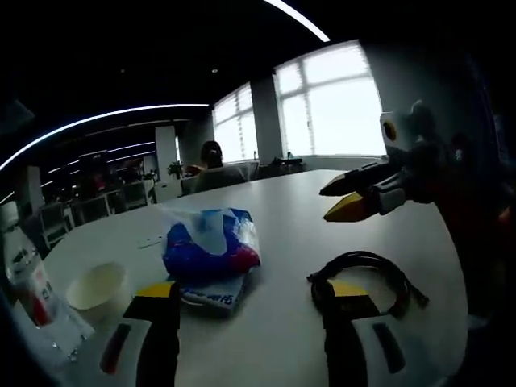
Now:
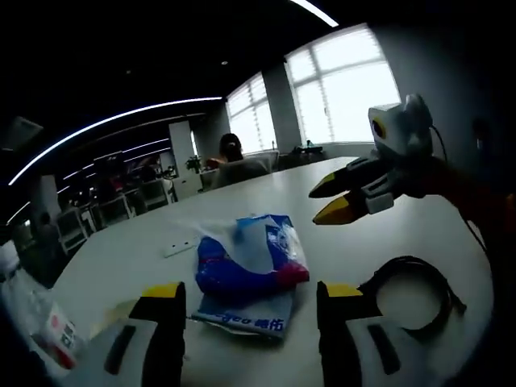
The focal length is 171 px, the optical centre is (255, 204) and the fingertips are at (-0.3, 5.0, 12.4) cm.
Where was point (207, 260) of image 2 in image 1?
[174, 245]
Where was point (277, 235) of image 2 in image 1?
[234, 224]
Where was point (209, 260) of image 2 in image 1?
[176, 244]
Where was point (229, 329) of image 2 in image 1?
[184, 299]
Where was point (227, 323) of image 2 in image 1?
[184, 295]
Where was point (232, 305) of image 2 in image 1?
[193, 283]
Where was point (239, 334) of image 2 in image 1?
[192, 305]
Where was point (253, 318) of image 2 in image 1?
[208, 292]
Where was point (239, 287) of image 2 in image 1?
[200, 267]
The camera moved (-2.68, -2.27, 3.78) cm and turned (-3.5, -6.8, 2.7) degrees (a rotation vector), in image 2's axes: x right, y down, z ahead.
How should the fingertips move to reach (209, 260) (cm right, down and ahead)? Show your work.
Same point in image 1: (176, 244)
Lens distortion: small
Corrected for the turn = (176, 244) rotated by (3.5, 6.8, -2.7) degrees = (202, 235)
Disparity in y = 235 - 260 = -25 px
Pixels from centre = 235 - 204 = 31 px
Depth = (focal length · move down - pixels from centre · move ahead) / disparity = (171 · (-2.27) - 31 · 3.78) / (-25) = (-388.17 - 117.18) / (-25) = -505.35 / (-25) = 20.2 cm
Right of the camera ≈ -5.8 cm
Down from the camera ≈ 7.0 cm
From the fingertips = (right, down, depth) - fingertips = (-5.8, 7.0, 20.2) - (-0.3, 5.0, 12.4) = (-5.5, 2.0, 7.8) cm
Between the fingers? no
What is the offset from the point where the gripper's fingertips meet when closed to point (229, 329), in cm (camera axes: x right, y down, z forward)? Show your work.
Same point in image 1: (184, 299)
Lens distortion: too large to triangulate
Depth ≈ 13.5 cm
Right of the camera ≈ -2.6 cm
Down from the camera ≈ 12.4 cm
From the fingertips = (right, down, depth) - fingertips = (-2.6, 12.4, 13.5) - (-0.3, 5.0, 12.4) = (-2.3, 7.4, 1.1) cm
Between the fingers? no
